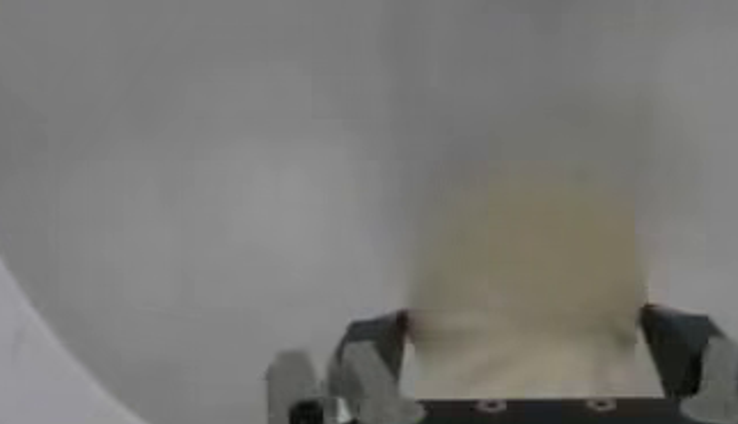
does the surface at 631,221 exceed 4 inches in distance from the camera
yes
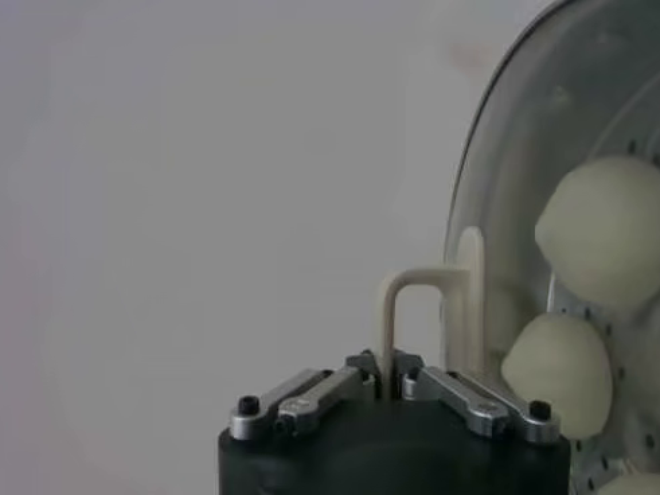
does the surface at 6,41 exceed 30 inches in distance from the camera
no
